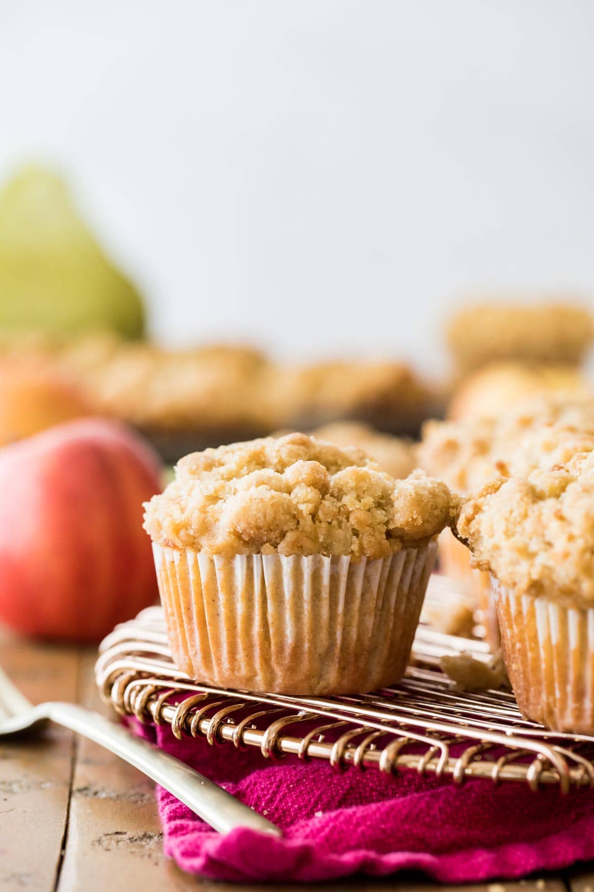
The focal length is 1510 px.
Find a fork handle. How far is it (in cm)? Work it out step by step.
Location: (160, 769)
Edge pixels: (44, 703), (279, 835)
Apparent span = √((279 - 44)² + (835 - 703)²) = 270 px
Actual span ≈ 6.4 cm
Depth = focal length × actual span / apparent span = 1510 × 6.4 / 270 = 35.8 cm
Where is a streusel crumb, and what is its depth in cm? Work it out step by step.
Location: (294, 503)
Edge pixels: (147, 503), (454, 506)
Apparent span = √((454 - 147)² + (506 - 503)²) = 307 px
Actual span ≈ 7.4 cm
Depth = focal length × actual span / apparent span = 1510 × 7.4 / 307 = 36.4 cm
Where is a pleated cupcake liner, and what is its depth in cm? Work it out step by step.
Location: (292, 618)
Edge pixels: (167, 615), (418, 618)
Apparent span = √((418 - 167)² + (618 - 615)²) = 251 px
Actual span ≈ 6.1 cm
Depth = focal length × actual span / apparent span = 1510 × 6.1 / 251 = 36.7 cm
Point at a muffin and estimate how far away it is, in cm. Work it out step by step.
Location: (294, 565)
Edge pixels: (155, 559), (430, 570)
Apparent span = √((430 - 155)² + (570 - 559)²) = 275 px
Actual span ≈ 6.7 cm
Depth = focal length × actual span / apparent span = 1510 × 6.7 / 275 = 36.8 cm
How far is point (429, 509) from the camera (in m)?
0.36
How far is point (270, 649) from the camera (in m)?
0.37
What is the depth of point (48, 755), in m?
0.40
